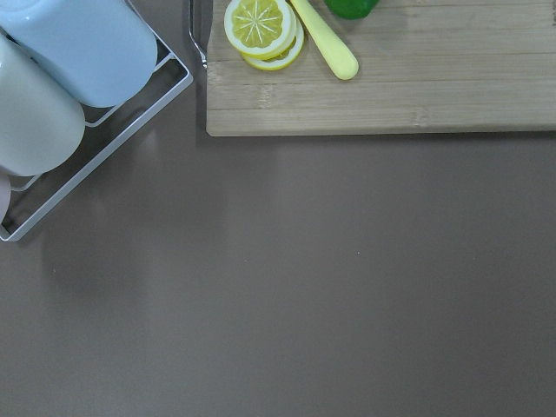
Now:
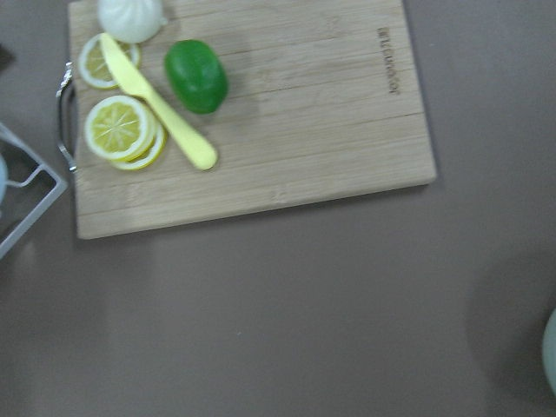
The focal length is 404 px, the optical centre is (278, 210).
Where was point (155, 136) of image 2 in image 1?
[295, 37]
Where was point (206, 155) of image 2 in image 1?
[346, 65]
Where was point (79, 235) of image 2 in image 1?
[208, 130]
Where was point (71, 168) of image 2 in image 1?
[202, 60]
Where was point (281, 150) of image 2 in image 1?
[426, 71]
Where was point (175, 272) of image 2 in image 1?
[298, 182]
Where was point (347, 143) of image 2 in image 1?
[498, 73]
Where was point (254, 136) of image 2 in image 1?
[399, 52]
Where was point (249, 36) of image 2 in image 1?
out of view
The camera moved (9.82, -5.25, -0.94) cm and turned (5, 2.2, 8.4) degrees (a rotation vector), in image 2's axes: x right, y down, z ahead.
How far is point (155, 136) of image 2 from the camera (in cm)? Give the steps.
Match in image 1: (295, 37)
Lens distortion: small
Without the rotation = (295, 37) rotated by (-5, -2.2, -8.4) degrees = (257, 78)
Shift in x = 257 - 155 = 102 px
Pixels from centre = 257 - 278 = -21 px
Depth = (focal length * move right - pixels from centre * move ahead) / shift = (404 * 9.82 - (-21) * (-0.94)) / 102 = (3967.28 - 19.74) / 102 = 3947.54 / 102 = 38.7 cm
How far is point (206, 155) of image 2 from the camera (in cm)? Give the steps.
Match in image 1: (346, 65)
Lens distortion: small
Without the rotation = (346, 65) rotated by (-5, -2.2, -8.4) degrees = (310, 97)
Shift in x = 310 - 206 = 104 px
Pixels from centre = 310 - 278 = 32 px
Depth = (focal length * move right - pixels from centre * move ahead) / shift = (404 * 9.82 - 32 * (-0.94)) / 104 = (3967.28 - (-30.08)) / 104 = 3997.36 / 104 = 38.4 cm
